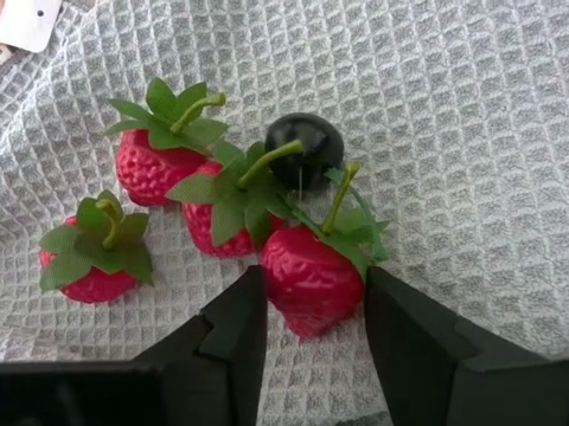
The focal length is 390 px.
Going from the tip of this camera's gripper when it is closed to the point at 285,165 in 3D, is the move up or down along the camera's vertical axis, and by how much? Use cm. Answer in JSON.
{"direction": "up", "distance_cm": 3.4}

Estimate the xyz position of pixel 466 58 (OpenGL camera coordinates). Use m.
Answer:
(0.056, 0.048, -0.119)

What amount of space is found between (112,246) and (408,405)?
0.340 ft

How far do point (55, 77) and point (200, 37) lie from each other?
59 mm

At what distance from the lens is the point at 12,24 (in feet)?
0.594

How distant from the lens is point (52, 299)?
0.153 m

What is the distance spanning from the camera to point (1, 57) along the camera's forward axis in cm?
18.4

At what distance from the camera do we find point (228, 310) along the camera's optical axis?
76mm

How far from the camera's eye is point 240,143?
0.138 metres

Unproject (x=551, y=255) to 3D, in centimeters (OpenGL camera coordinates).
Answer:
(6.6, -1.0, -9.4)

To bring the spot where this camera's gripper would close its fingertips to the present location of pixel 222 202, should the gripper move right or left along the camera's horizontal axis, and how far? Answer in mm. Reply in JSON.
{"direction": "left", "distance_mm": 27}

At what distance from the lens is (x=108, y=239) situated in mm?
129

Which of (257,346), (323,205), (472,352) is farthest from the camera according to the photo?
(323,205)

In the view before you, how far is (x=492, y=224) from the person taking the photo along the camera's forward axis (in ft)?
0.339

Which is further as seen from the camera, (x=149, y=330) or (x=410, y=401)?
(x=149, y=330)

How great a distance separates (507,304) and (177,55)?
13.8cm

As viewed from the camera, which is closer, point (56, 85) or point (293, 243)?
point (293, 243)

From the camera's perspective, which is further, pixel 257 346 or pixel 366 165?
pixel 366 165

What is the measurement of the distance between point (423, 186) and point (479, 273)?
0.096ft

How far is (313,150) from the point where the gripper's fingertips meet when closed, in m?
0.038

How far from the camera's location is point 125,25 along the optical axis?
0.485ft

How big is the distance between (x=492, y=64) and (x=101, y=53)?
0.456 ft

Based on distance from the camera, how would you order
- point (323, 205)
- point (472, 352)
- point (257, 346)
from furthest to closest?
point (323, 205), point (257, 346), point (472, 352)

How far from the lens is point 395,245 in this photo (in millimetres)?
112

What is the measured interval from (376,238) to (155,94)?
0.087 m

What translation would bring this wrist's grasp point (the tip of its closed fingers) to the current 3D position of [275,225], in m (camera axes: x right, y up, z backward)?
(-0.011, 0.016, -0.009)

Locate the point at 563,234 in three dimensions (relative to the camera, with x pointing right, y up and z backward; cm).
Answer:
(6.9, -0.5, -9.5)
